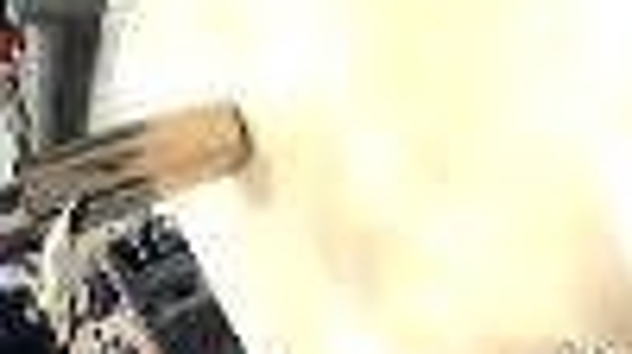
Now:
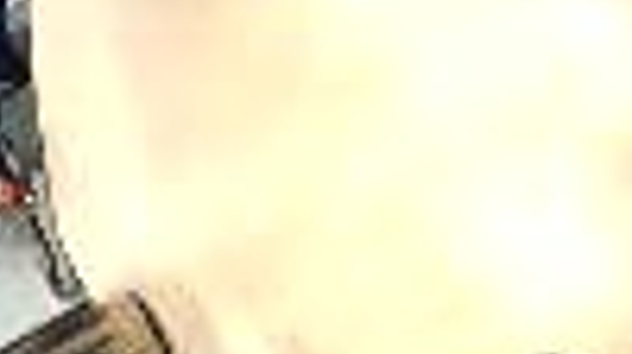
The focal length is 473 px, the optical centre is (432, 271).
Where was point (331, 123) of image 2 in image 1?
out of view
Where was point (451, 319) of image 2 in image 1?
[569, 92]
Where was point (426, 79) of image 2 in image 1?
out of view
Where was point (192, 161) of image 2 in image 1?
out of view
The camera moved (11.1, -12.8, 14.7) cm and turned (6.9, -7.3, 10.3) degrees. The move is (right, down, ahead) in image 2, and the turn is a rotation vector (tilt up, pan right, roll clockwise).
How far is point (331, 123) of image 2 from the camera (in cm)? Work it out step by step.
Match in image 1: out of view, so can't triangulate
Depth by eye ≈ 16.7 cm
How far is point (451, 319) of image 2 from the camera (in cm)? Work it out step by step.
Match in image 1: (569, 92)
Lens distortion: too large to triangulate
Depth by eye ≈ 17.5 cm
